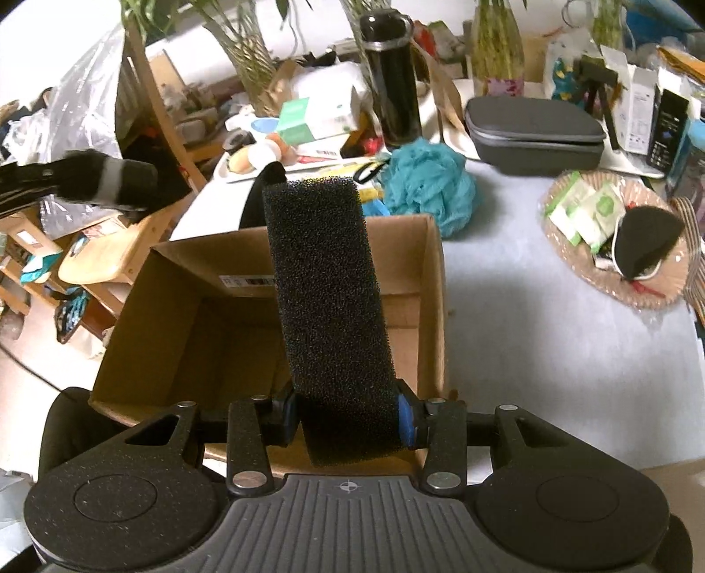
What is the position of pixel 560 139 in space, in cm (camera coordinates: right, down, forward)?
(27.9, -22.0, 32.9)

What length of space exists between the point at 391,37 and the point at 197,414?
457 mm

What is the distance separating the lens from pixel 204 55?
92.5cm

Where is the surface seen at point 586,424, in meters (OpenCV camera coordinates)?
(0.235, 0.117, 0.250)

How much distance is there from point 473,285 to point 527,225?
4.82 inches

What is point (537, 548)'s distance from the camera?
0.035 m

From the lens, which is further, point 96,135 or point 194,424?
point 96,135

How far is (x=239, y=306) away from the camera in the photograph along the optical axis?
0.342 meters

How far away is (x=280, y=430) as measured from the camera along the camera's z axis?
0.294 ft

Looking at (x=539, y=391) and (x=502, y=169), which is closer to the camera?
(x=539, y=391)

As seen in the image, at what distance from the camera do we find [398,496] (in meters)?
0.052

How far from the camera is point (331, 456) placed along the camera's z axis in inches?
4.50

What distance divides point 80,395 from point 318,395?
407 millimetres

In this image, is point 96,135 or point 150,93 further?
point 150,93

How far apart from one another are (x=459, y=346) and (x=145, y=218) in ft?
2.442

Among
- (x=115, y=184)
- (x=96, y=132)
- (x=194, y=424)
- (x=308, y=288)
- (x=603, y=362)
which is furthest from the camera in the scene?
(x=96, y=132)

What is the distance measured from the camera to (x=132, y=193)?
0.682ft

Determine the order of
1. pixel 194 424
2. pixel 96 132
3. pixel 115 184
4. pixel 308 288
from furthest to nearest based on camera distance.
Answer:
pixel 96 132 → pixel 115 184 → pixel 308 288 → pixel 194 424

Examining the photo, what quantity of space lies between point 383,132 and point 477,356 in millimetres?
385

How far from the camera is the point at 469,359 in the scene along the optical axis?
0.318 meters

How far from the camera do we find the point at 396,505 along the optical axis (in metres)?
0.050

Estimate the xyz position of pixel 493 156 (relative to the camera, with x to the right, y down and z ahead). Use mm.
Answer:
(198, -206, 389)

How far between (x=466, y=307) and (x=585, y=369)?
0.497 ft
